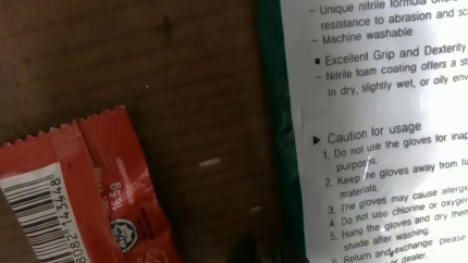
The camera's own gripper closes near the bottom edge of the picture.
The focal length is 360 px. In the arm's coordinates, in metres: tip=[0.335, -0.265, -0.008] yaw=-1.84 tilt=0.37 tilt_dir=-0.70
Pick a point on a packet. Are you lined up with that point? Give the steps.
Packet: at (40, 165)
Going straight down, the gripper lands at: (260, 252)
Offset right in the image ≈ -0.052 m
Offset up in the image ≈ 0.026 m
Image right, in the arm's axes = (cos(yaw), sin(yaw)) = (cos(-1.84), sin(-1.84)) = (-0.266, -0.964)
Image up, in the arm's axes = (-sin(yaw), cos(yaw)) = (0.964, -0.266)
Move = offset right * image right + offset up * image up = -0.052 * (-0.266, -0.964) + 0.026 * (0.964, -0.266) = (0.039, 0.043) m
Goal = tip + move = (0.335, -0.265) + (0.039, 0.043) = (0.374, -0.222) m
Length of the move = sqrt(0.039^2 + 0.043^2) = 0.058 m
Lined up (within 0.02 m)? 0.058 >= 0.02, so no
